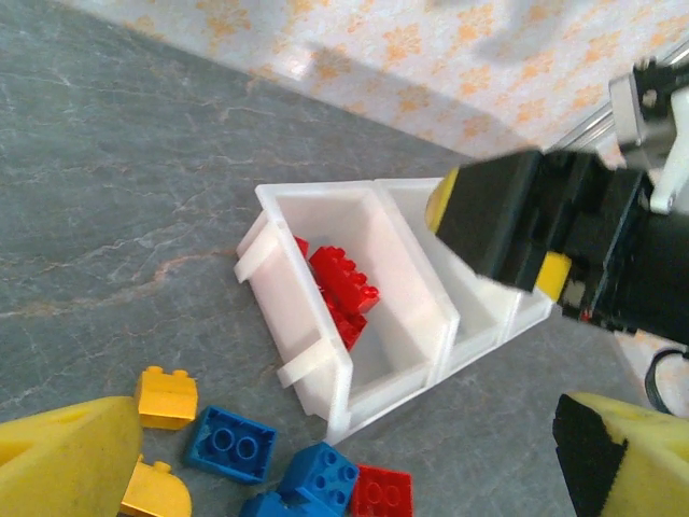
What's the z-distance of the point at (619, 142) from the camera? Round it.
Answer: 20 cm
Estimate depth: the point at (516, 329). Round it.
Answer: 46 cm
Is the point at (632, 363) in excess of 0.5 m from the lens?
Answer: yes
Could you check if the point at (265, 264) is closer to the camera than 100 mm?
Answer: no
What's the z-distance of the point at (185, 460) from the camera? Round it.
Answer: 25 cm
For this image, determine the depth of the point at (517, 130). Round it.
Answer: 74 cm
